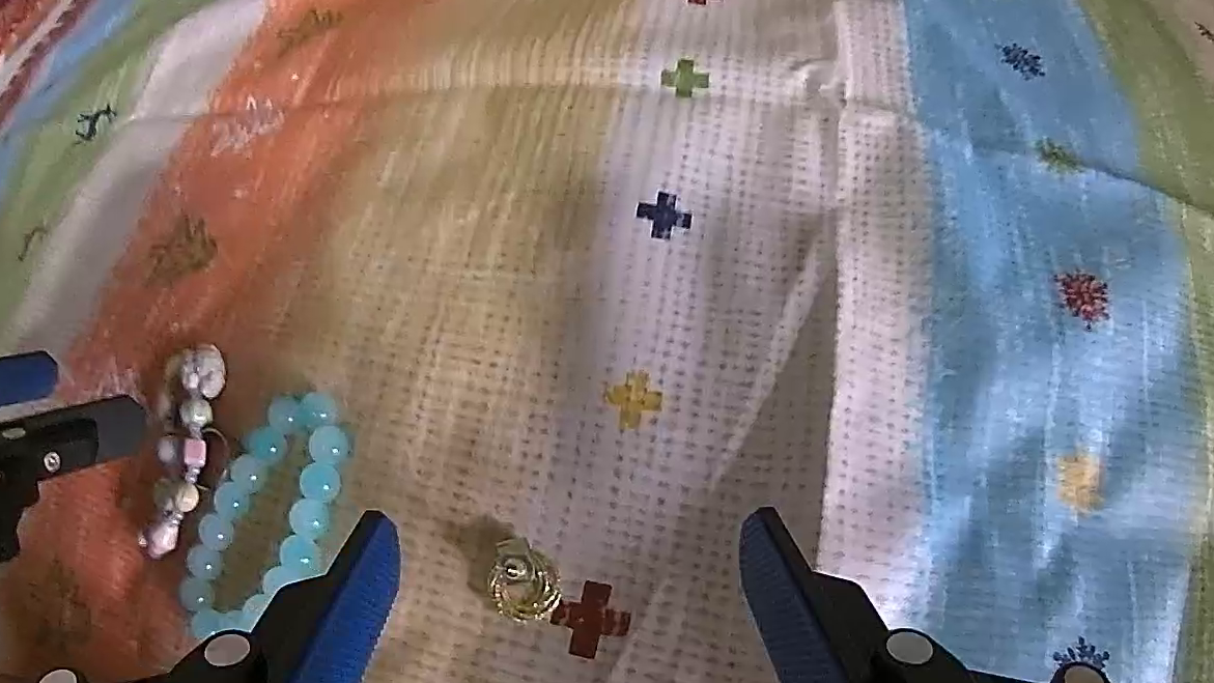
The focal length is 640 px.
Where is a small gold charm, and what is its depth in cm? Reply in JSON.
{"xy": [527, 591], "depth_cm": 15.4}
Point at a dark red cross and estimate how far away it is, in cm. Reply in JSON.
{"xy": [584, 615], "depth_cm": 14.9}
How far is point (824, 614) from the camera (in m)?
0.082
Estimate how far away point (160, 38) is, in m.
0.287
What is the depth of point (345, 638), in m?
0.085
